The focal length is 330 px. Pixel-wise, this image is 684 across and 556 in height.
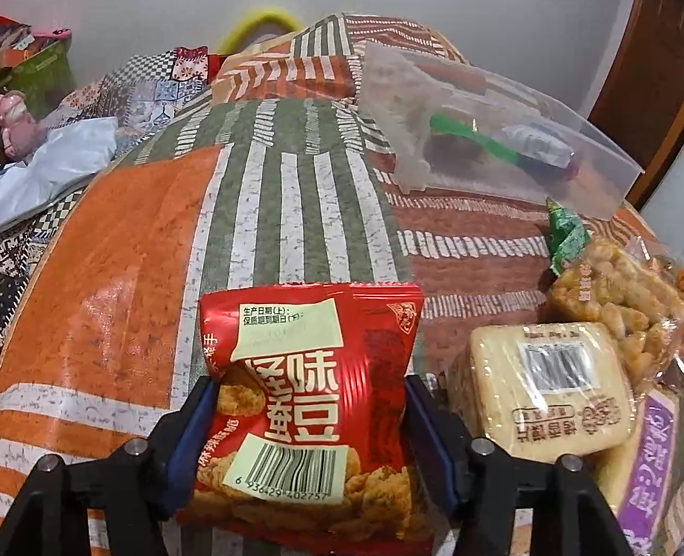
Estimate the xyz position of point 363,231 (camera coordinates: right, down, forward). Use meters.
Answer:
(0.012, -0.026, 0.179)

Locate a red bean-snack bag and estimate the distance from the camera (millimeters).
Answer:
[311, 407], 86 millimeters

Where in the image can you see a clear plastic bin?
(390, 114)

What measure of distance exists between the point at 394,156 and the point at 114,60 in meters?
1.67

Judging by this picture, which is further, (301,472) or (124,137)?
(124,137)

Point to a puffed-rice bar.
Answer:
(619, 301)

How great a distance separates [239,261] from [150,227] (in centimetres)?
5.2

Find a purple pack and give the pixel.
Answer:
(651, 460)

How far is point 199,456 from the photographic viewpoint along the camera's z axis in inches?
3.04

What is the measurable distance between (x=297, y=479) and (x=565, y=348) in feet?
0.35

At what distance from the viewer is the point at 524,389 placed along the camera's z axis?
0.310ft

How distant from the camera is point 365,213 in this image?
189mm

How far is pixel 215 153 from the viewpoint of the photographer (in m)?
0.20

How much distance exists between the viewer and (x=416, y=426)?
8.7 cm

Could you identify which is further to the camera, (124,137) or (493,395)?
(124,137)

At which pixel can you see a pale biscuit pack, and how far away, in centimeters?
[545,386], 9.4 centimeters

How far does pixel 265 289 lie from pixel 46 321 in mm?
106

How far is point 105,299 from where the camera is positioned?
115 mm

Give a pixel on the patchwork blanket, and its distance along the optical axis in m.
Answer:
(108, 285), 0.120 m

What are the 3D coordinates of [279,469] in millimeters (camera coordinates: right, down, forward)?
(-16, 53, 78)

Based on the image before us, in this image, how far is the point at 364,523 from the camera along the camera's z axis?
0.07 m

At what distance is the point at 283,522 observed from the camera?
0.07m

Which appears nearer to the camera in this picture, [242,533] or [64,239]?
[242,533]
